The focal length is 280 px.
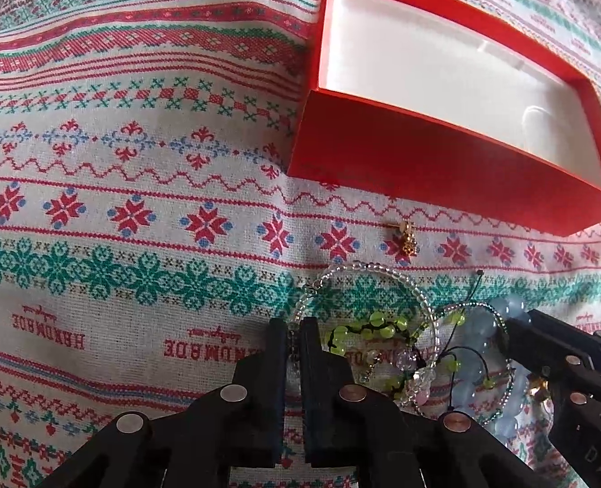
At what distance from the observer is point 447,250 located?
147 mm

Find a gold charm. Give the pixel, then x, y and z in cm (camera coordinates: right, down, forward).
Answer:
[406, 238], at (4.9, -0.2, 14.6)

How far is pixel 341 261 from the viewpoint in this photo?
0.452 ft

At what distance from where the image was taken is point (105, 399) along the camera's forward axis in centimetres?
10.1

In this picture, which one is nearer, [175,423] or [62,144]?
[175,423]

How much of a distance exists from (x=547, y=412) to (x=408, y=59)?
0.187m

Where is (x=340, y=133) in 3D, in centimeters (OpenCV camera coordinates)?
(1.4, -3.9, 11.1)

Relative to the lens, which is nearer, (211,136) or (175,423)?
(175,423)

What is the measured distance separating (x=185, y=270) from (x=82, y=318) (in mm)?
46

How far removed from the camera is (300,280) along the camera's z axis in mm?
134

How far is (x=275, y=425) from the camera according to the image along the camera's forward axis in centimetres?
7.0

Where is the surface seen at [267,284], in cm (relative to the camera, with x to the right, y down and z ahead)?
(-1.2, 1.6, 12.4)

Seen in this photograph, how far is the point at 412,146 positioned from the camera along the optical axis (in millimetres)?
109

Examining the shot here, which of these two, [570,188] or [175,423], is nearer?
[175,423]

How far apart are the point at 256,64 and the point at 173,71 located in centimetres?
4.3

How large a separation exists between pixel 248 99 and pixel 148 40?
0.071 meters

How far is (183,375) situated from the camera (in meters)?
0.110

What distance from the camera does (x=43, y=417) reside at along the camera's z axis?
91mm

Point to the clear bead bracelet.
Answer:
(356, 269)
